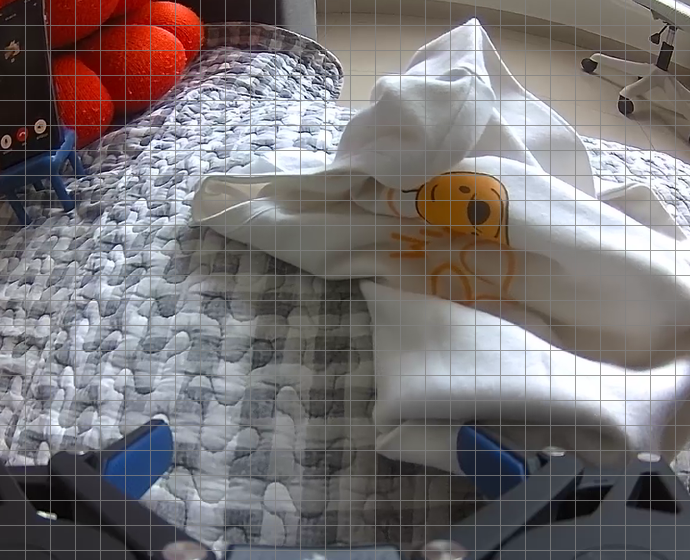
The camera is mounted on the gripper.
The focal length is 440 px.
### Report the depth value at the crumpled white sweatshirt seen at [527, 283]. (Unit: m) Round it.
Around 0.20 m.

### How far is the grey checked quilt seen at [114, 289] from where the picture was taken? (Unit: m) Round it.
Around 0.26 m.

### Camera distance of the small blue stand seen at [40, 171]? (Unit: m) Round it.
Around 0.30 m.

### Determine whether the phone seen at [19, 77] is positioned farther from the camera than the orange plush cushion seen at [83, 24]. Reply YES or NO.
NO.

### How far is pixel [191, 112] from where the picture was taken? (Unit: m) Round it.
Around 0.41 m.

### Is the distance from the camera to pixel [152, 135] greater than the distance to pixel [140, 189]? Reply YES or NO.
YES.

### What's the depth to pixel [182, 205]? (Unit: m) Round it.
Around 0.30 m.

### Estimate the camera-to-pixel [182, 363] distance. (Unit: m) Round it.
Around 0.22 m.

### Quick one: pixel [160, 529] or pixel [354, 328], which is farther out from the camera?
Pixel [354, 328].

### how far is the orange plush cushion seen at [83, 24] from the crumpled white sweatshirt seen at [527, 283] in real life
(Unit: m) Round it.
Around 0.45 m.

